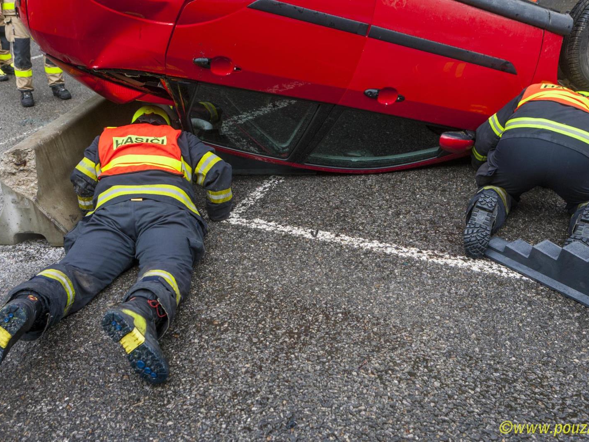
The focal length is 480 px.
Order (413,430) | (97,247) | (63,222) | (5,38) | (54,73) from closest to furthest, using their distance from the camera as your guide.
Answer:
(413,430), (97,247), (63,222), (54,73), (5,38)

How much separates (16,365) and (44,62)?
550 centimetres

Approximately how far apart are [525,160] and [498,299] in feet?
2.73

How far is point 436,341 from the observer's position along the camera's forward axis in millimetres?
1979

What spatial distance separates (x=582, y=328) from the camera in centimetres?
206

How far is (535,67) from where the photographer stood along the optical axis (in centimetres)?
310

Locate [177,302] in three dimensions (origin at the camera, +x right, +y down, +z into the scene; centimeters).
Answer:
(-50, 35, 207)

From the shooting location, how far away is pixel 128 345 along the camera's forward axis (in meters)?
1.72

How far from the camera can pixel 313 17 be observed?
2.61m

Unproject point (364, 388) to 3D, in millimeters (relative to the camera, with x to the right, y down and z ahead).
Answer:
(256, 610, 1761)

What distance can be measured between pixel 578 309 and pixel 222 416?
163 centimetres

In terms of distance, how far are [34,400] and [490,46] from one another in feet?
9.72

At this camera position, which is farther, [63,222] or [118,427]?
[63,222]

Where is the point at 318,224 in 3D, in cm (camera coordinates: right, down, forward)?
(14, 2, 281)

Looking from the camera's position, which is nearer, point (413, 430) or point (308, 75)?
point (413, 430)

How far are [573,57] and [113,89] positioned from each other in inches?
121

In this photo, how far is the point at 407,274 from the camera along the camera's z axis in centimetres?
238

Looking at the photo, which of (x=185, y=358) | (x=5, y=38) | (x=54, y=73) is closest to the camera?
(x=185, y=358)

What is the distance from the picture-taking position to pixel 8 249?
2718 mm

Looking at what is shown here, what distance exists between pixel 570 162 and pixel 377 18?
129 cm

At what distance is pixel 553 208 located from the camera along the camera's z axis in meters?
2.96

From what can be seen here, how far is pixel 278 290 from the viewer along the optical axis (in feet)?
7.51
